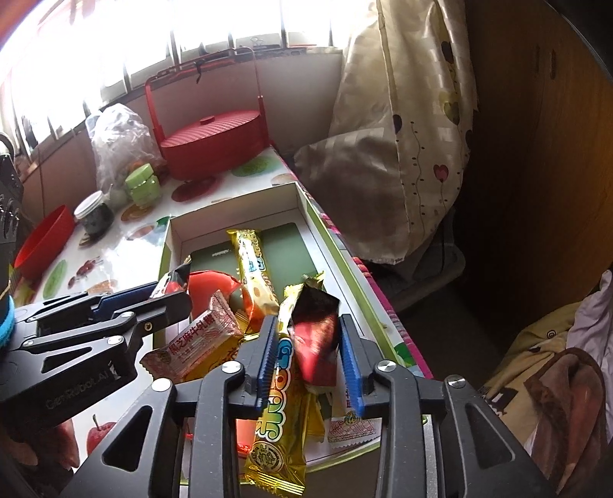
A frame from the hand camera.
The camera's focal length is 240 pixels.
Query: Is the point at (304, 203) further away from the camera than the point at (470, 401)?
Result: yep
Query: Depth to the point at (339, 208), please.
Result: about 57.3 centimeters
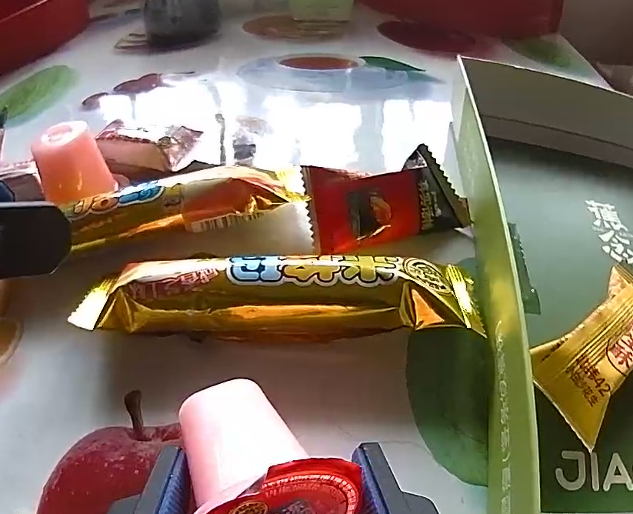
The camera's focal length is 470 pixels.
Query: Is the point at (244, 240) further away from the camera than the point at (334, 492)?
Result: yep
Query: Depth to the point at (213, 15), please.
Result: about 36.2 centimeters
